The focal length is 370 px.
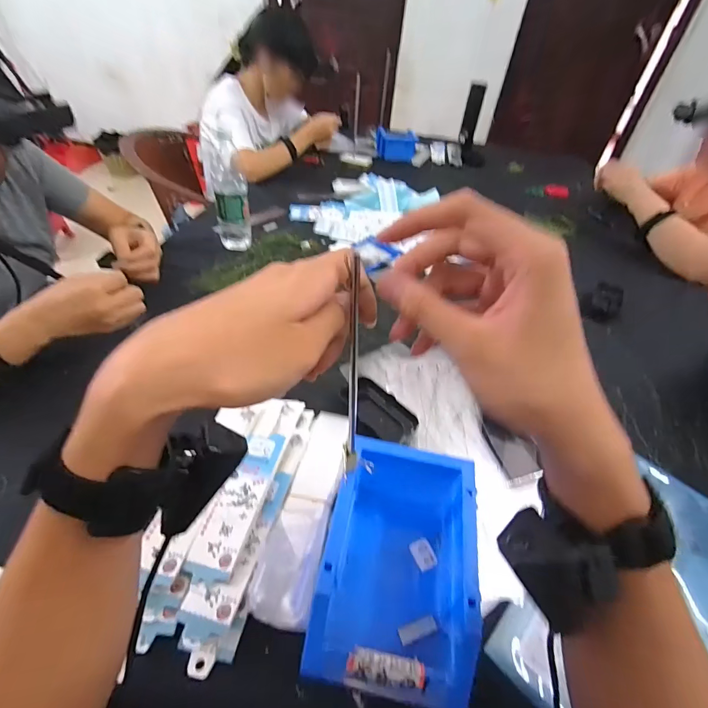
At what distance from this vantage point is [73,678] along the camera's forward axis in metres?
0.22

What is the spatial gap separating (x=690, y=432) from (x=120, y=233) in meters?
0.90

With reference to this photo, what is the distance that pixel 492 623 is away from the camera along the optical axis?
33.9cm

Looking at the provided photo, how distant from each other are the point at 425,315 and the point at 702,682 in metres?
0.26

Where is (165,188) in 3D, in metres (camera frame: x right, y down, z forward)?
(-0.728, -0.636, 1.439)

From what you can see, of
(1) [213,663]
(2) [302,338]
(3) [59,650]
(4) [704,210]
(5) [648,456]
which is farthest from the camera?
(4) [704,210]

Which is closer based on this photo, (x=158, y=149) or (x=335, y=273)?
(x=335, y=273)

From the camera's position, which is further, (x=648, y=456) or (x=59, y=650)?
(x=648, y=456)

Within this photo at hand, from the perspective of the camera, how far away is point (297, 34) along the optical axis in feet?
4.25

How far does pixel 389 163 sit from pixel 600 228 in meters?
0.81

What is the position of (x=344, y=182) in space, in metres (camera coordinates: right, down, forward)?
(-0.029, -0.523, 1.137)

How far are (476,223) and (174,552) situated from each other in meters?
0.38

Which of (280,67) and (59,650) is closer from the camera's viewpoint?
(59,650)

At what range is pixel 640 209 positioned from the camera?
39.35 inches

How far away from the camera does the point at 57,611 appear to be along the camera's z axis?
0.20 meters

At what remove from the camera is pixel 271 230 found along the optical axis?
0.90m

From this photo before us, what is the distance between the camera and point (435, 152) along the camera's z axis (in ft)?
5.28

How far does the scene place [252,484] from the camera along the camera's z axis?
1.290 ft

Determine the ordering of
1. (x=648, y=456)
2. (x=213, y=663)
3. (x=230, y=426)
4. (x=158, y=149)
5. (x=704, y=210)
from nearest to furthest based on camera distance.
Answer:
(x=213, y=663) → (x=230, y=426) → (x=648, y=456) → (x=704, y=210) → (x=158, y=149)

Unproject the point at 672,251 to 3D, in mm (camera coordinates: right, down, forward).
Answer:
(850, -273, 1000)

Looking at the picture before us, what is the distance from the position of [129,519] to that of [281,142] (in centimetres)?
126.8

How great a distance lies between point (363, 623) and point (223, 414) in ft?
0.88

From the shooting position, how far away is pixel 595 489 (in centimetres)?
18.7
